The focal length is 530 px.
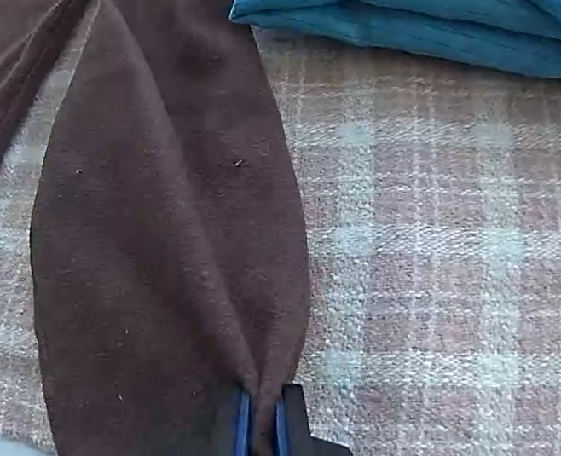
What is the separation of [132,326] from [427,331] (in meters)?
0.071

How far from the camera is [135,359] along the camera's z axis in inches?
4.68

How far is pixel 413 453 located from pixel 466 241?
2.16 inches

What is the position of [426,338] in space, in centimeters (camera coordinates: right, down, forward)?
(3.6, 2.7, 12.3)

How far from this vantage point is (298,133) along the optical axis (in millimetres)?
152

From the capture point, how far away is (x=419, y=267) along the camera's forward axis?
0.130 meters

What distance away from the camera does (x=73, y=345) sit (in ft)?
0.407

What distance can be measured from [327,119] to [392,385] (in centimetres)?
7.7

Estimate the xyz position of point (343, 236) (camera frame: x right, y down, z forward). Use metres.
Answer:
(0.016, 0.002, 0.137)

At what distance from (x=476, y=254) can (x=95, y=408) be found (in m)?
0.104

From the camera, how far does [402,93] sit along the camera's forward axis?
0.151m

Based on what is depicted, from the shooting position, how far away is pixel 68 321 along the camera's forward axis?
0.412 ft

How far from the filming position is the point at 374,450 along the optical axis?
0.378 feet

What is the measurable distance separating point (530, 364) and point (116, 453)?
0.341 feet

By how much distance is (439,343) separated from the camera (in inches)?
4.80

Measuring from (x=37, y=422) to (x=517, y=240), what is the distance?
5.65 inches

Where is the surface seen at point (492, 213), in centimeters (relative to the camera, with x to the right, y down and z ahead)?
(5.6, -0.4, 13.1)

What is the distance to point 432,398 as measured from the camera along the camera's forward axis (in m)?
0.117
